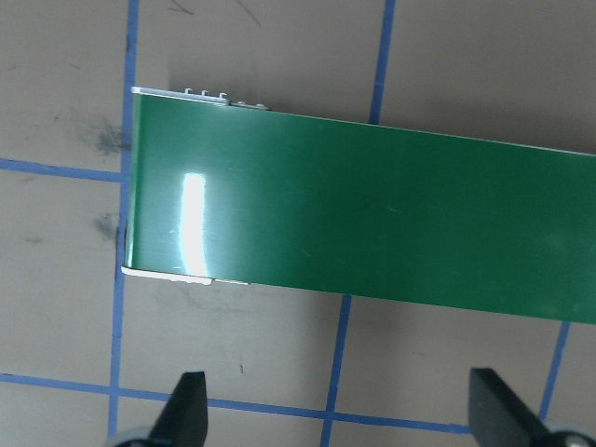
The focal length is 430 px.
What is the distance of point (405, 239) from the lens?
1.255 feet

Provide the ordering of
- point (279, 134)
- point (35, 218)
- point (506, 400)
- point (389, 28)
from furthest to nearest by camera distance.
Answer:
point (35, 218)
point (389, 28)
point (279, 134)
point (506, 400)

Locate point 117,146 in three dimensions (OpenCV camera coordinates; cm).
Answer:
(-18.5, -7.7, 43.3)

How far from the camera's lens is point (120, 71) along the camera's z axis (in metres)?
0.420

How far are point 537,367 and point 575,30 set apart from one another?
13.93 inches

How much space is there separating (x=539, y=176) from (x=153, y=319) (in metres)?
0.405

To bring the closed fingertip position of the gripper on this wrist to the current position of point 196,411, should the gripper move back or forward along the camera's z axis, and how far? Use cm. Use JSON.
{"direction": "back", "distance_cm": 2.9}

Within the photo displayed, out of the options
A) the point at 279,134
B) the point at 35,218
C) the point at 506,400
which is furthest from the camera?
the point at 35,218

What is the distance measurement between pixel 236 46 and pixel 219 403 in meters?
0.381

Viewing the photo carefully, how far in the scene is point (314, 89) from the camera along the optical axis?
1.393 feet

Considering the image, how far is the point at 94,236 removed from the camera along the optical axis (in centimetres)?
44.8

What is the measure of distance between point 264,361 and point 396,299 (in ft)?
0.566

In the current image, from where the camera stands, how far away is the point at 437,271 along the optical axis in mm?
387

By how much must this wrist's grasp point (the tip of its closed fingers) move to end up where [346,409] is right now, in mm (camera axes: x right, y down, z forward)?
(38, 151, 324)

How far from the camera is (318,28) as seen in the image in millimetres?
415

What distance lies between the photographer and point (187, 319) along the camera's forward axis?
1.524 feet

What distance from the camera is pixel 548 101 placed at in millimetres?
428

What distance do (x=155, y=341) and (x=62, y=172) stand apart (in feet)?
0.658

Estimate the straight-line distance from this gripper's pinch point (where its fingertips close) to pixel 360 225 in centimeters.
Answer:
23.0

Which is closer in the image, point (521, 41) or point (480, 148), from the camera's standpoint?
point (480, 148)

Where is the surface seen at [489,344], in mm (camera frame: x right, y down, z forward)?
(205, 133, 472)

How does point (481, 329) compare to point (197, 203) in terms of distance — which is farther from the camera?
point (481, 329)

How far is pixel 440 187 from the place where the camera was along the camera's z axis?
376mm

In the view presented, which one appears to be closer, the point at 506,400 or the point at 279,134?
the point at 506,400

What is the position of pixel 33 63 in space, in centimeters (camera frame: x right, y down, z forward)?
(-26.2, -15.5, 41.8)

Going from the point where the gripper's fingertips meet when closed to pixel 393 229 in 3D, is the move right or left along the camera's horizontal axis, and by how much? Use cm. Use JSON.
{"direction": "right", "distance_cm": 6.9}

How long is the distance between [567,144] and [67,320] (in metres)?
0.555
